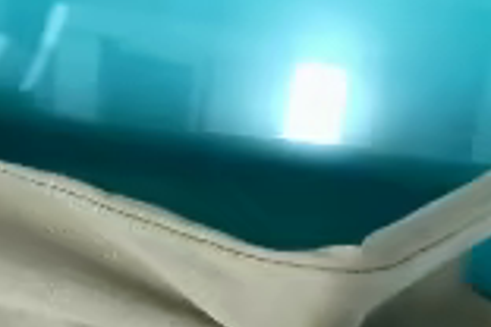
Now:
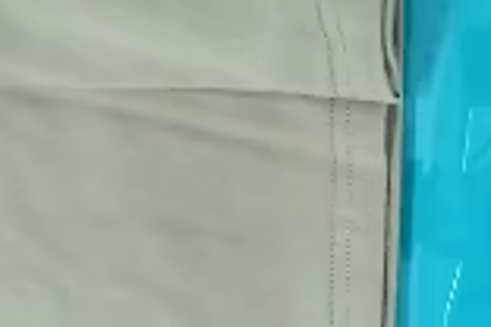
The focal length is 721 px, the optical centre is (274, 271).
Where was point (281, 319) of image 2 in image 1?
out of view
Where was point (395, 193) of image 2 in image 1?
out of view
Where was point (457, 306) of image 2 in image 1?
out of view
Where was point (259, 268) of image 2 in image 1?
out of view
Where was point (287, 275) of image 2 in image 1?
out of view
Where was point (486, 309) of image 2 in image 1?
out of view
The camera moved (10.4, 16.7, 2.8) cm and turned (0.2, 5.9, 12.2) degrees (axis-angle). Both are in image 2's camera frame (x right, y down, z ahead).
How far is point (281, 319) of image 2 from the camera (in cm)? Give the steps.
Match in image 1: out of view, so can't triangulate
Depth by eye ≈ 28.8 cm
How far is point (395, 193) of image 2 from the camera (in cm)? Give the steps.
Match in image 1: out of view, so can't triangulate
Depth by eye ≈ 26.5 cm
